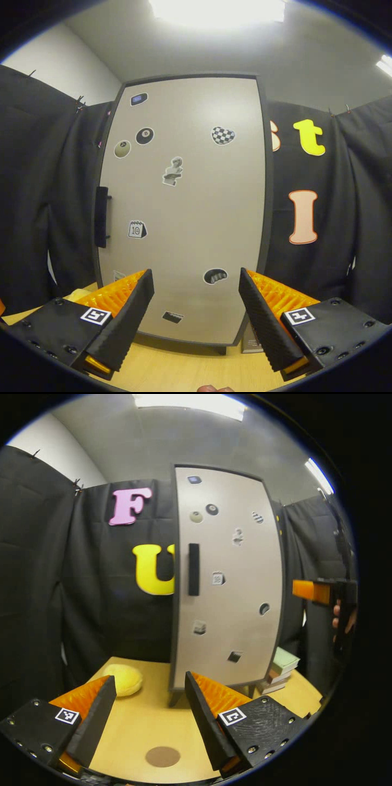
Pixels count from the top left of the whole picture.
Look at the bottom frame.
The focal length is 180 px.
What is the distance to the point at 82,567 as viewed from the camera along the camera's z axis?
0.879 m

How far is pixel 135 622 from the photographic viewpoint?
36.91 inches

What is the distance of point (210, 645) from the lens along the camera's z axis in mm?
514

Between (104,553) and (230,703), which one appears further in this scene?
(104,553)

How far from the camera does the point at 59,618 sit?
0.864 meters

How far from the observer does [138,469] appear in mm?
1430

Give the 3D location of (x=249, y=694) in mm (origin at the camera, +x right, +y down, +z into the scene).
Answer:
(271, 503, 602)

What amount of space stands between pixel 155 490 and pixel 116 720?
4.549 feet

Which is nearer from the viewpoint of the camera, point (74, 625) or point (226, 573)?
point (226, 573)

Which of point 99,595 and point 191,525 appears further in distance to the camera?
point 99,595

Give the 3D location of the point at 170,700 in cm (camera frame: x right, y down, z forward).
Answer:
(-7.2, 52.1, 58.2)

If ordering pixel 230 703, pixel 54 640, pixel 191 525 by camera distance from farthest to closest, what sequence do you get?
pixel 54 640 → pixel 191 525 → pixel 230 703

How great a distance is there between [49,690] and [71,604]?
74.0 centimetres

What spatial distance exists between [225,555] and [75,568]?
2.947 feet

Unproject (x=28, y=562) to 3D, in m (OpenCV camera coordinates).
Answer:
(-0.903, -0.189, 0.603)

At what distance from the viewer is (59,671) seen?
784 millimetres

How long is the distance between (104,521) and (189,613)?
87.1 cm

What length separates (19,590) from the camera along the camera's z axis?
0.552 m

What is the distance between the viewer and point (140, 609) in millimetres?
939

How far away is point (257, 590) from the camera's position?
1.777ft

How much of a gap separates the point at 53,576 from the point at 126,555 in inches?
20.28

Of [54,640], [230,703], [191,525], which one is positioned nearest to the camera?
[230,703]

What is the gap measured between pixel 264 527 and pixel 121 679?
2.758 feet
